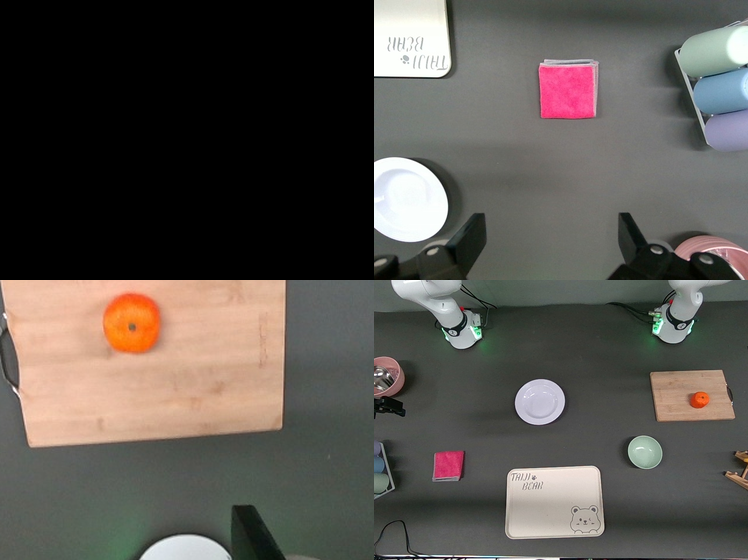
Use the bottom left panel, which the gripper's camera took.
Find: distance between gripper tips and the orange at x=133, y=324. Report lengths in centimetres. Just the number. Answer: 33
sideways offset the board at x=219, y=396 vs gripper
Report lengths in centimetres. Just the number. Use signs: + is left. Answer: -12
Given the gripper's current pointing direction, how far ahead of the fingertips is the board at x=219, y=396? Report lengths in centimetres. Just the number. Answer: 40
